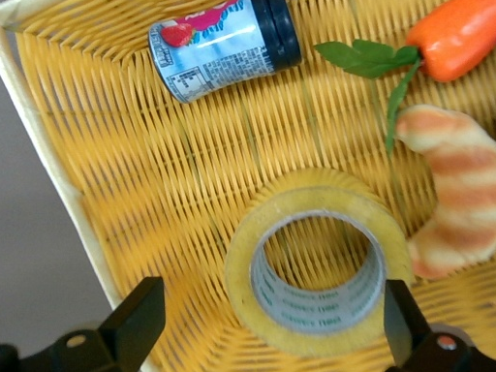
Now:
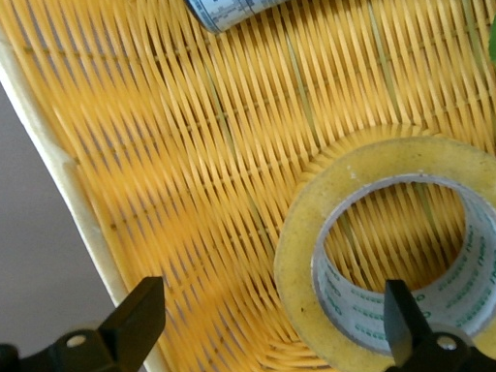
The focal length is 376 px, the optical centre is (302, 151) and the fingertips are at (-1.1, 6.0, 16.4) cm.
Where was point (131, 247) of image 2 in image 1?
[120, 255]
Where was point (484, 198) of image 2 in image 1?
[366, 228]
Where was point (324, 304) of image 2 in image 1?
[258, 297]
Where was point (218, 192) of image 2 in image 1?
[186, 212]
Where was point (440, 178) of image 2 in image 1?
[337, 214]
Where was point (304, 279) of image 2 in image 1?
[244, 280]
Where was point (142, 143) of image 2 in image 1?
[129, 176]
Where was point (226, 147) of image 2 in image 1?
[193, 179]
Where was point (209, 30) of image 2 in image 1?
[182, 102]
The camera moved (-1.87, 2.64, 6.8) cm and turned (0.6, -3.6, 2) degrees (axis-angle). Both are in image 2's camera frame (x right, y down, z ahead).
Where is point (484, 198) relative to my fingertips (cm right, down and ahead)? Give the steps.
In image 1: (366, 228)
Lens distortion: small
With the camera's turn undone = (366, 228) rotated by (-0.6, 3.6, -2) degrees = (394, 230)
Parallax in x = 394 - 484 = -90 px
Pixels from centre = 394 - 302 = 92 px
Depth = (focal length * move right - pixels from centre * move ahead) / parallax = (376 * (-1.87) - 92 * 6.8) / (-90) = (-703.12 - 625.6) / (-90) = -1328.72 / (-90) = 14.8 cm
Right of the camera = (x - centre x) * depth / focal length = (484 - 302) * 14.8 / 376 = 7.2 cm
Down from the camera = (y - centre y) * depth / focal length = (198 - 151) * 14.8 / 376 = 1.9 cm
From the fingertips = (right, down, depth) - fingertips = (7.2, 1.9, 14.8) - (-1.1, 6.0, 16.4) = (8.3, -4.1, -1.6) cm
Between the fingers? no
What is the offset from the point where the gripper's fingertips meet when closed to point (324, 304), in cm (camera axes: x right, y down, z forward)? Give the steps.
In image 1: (258, 297)
Lens distortion: small
With the camera's turn undone = (258, 297) rotated by (-0.6, 3.6, -2) degrees = (287, 302)
Parallax in x = 287 - 324 = -37 px
Pixels from centre = 287 - 302 = -15 px
Depth = (focal length * move right - pixels from centre * move ahead) / parallax = (376 * (-1.87) - (-15) * 6.8) / (-37) = (-703.12 - (-102)) / (-37) = -601.12 / (-37) = 16.2 cm
Right of the camera = (x - centre x) * depth / focal length = (324 - 302) * 16.2 / 376 = 0.9 cm
Down from the camera = (y - centre y) * depth / focal length = (304 - 151) * 16.2 / 376 = 6.6 cm
From the fingertips = (right, down, depth) - fingertips = (0.9, 6.6, 16.2) - (-1.1, 6.0, 16.4) = (2.0, 0.6, -0.2) cm
Between the fingers? yes
